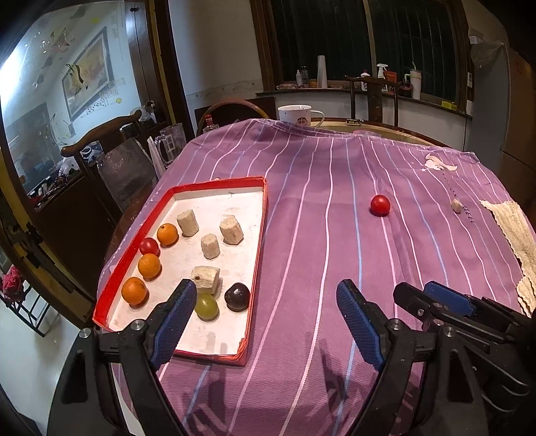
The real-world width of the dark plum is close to 2.7 centimeters.
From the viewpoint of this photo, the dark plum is 19.9 centimeters away.
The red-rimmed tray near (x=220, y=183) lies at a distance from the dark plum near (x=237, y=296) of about 24.4 centimeters.
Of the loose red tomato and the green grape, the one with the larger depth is the loose red tomato.
